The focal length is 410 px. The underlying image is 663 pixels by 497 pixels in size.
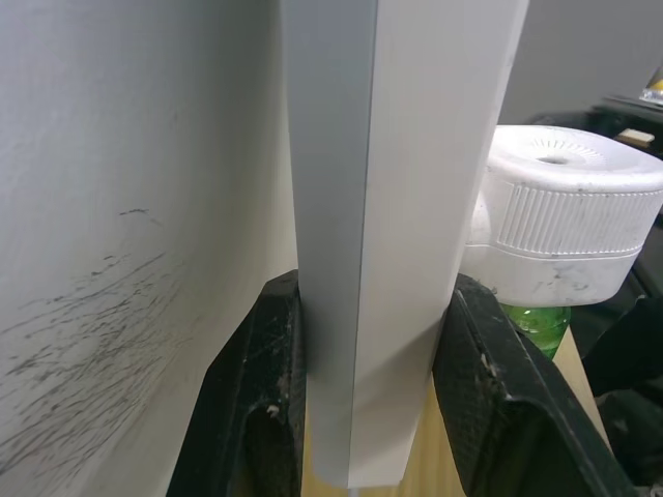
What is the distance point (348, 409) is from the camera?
91mm

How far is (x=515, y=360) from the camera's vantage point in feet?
0.207

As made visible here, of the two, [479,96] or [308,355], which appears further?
[308,355]

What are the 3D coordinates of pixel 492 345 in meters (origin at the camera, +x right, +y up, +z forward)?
(0.026, -0.016, 0.065)

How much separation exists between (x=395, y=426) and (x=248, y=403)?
48 millimetres

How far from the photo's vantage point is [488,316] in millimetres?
71

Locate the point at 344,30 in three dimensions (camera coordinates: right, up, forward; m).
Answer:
(0.002, 0.029, 0.054)

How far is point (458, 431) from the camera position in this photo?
70mm

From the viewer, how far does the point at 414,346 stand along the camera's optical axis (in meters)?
0.079

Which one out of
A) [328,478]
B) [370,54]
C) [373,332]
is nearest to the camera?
[370,54]

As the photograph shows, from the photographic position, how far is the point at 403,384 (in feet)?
0.280

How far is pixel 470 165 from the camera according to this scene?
2.47 inches

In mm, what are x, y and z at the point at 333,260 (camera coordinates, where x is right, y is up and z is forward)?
(0, -2, 70)

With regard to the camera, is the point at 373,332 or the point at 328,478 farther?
the point at 328,478

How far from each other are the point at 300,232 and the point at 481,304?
0.115ft

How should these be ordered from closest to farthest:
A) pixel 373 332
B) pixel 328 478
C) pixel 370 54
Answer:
pixel 370 54 < pixel 373 332 < pixel 328 478

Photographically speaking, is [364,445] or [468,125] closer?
[468,125]

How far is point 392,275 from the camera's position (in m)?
0.071

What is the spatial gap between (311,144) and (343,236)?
0.016 meters

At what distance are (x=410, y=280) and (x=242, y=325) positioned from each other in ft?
0.102

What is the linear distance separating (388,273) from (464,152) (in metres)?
0.023

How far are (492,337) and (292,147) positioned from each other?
0.145 feet

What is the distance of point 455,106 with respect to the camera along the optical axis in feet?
0.195
